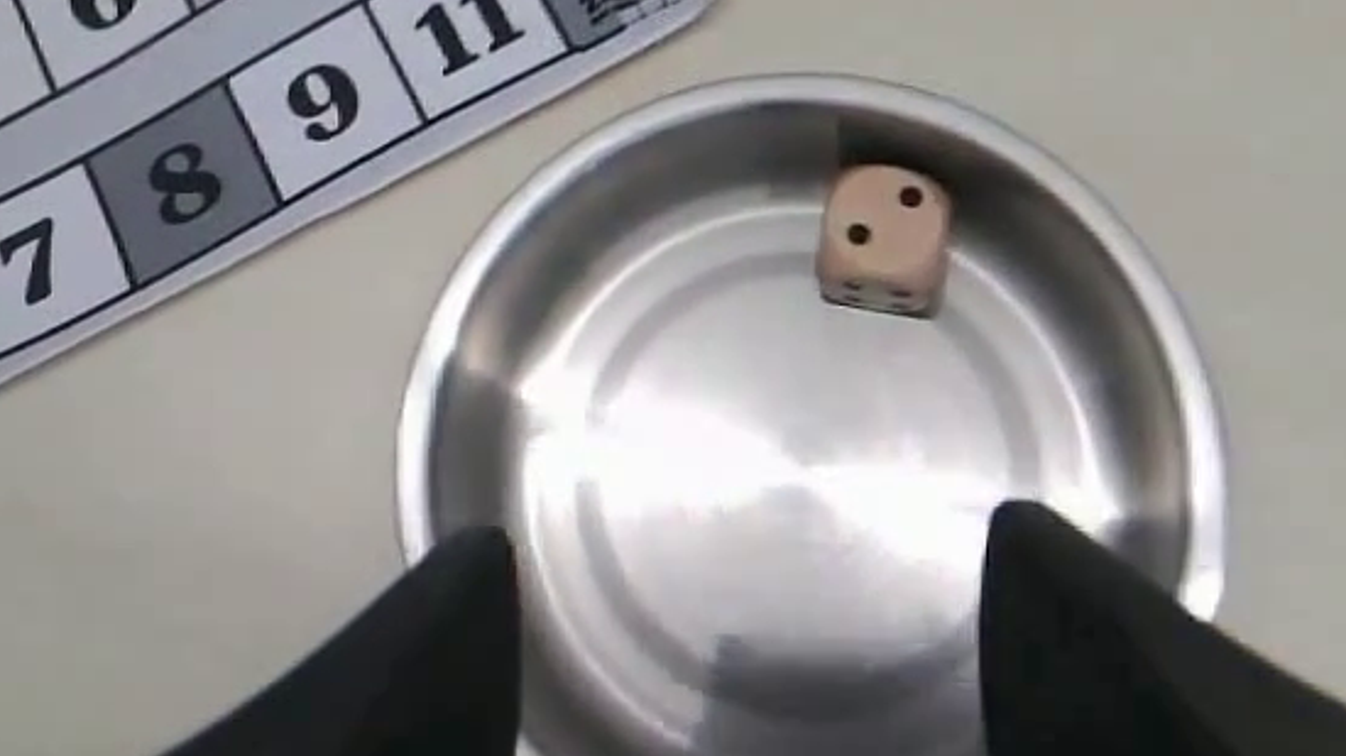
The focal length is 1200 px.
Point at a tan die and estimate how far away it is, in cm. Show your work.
Pixel: (887, 238)
Edge pixels: (874, 309), (896, 163)
Span in pixels = sqrt((896 - 874)^2 + (309 - 163)^2) = 148 px
Physical span ≈ 3.6 cm
Depth = focal length * physical span / span in pixels = 1200 * 3.6 / 148 = 29.2 cm
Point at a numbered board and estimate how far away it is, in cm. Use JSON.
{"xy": [216, 101], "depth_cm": 34.9}
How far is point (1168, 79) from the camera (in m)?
0.317
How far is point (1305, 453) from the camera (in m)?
0.290
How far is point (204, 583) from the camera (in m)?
0.315
